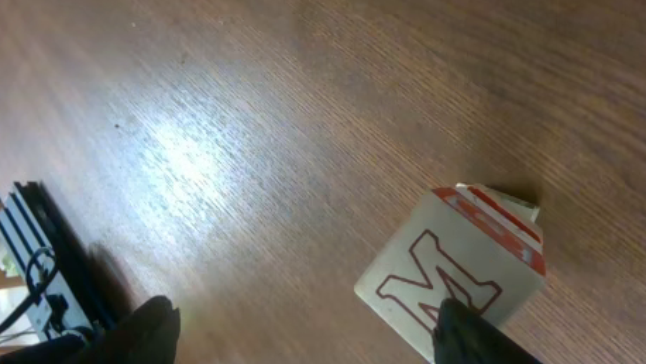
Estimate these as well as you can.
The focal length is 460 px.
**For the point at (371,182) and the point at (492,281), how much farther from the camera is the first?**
Around 0.168 metres.

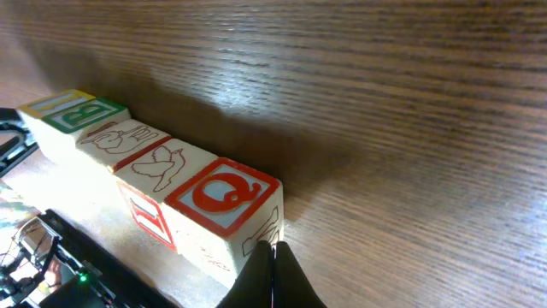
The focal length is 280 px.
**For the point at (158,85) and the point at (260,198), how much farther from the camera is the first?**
Around 0.025 metres.

